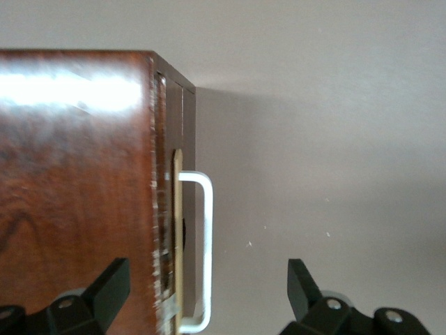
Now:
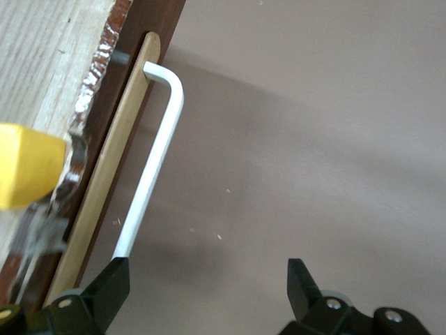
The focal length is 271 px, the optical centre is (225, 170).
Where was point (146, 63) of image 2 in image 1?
moved
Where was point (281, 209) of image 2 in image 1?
[370, 203]
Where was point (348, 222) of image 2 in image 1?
[424, 198]
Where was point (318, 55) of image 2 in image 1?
[378, 65]
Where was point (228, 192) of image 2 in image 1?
[326, 202]
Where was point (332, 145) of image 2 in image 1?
[402, 142]
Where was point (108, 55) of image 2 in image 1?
moved
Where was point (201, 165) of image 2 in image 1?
[299, 188]
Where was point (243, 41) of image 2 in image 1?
[308, 72]
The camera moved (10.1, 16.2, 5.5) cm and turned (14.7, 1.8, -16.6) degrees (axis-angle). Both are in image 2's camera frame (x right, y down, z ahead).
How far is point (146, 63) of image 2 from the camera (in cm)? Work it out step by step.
Match in image 1: it moved, so can't triangulate
Estimated depth ≈ 17.2 cm
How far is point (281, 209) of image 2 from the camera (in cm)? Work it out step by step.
Match in image 1: (370, 203)
Lens distortion: small
Without the rotation = (370, 203) rotated by (-14.7, -1.8, 16.6) degrees = (345, 319)
Parallax in y = 319 − 209 = 110 px
Pixels from centre = 319 − 170 = 149 px
Depth = (focal length × move down − pixels from centre × move ahead) ÷ parallax = (271 × 16.2 − 149 × 5.5) ÷ 110 = (4390.2 − 819.5) ÷ 110 = 3570.7 ÷ 110 = 32.5 cm
